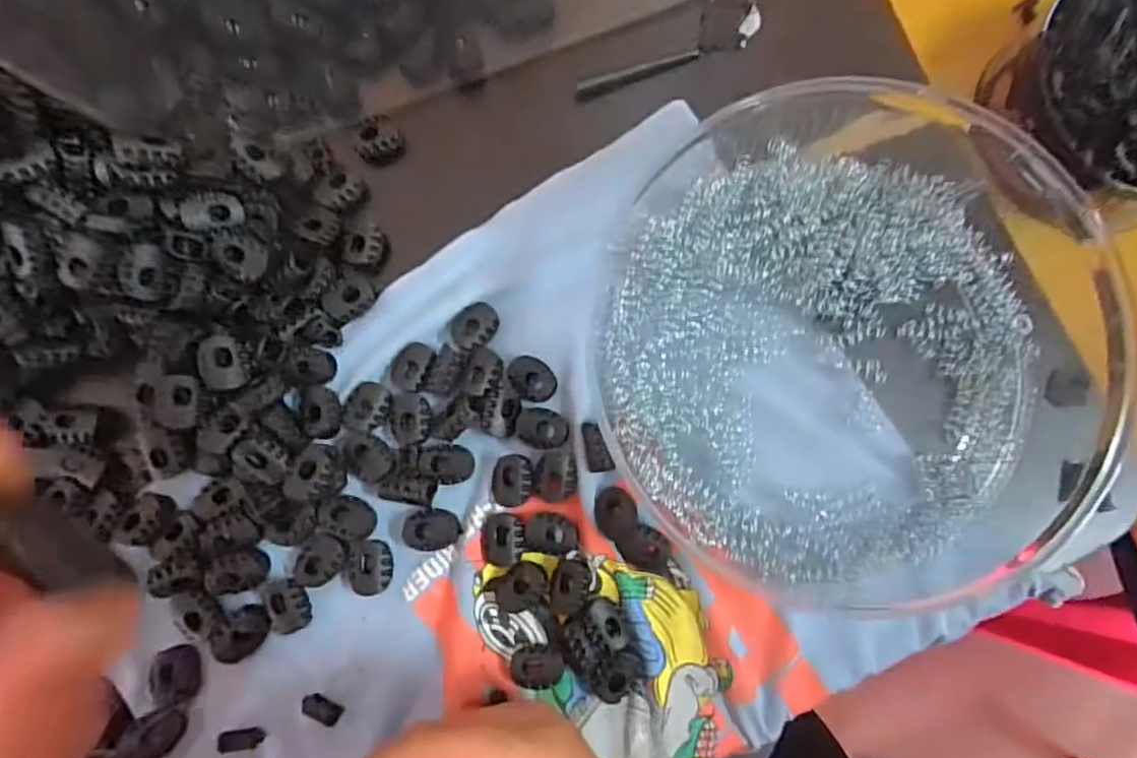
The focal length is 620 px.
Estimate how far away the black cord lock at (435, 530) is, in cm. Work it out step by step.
Opposite edges: (401, 530), (461, 530)
Physical size: about 2.5 cm
Size in the image = 461 - 401 = 60 px
Distance = focal length * physical size / size in the image = 620 * 2.5 / 60 = 25.8 cm
